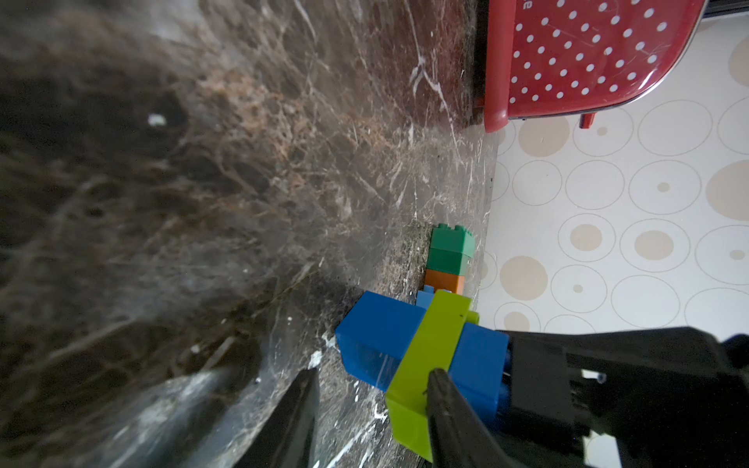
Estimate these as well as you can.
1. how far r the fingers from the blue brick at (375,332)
3.5 centimeters
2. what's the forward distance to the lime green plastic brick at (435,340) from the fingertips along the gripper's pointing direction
2.4 centimeters
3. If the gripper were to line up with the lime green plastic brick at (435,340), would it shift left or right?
right
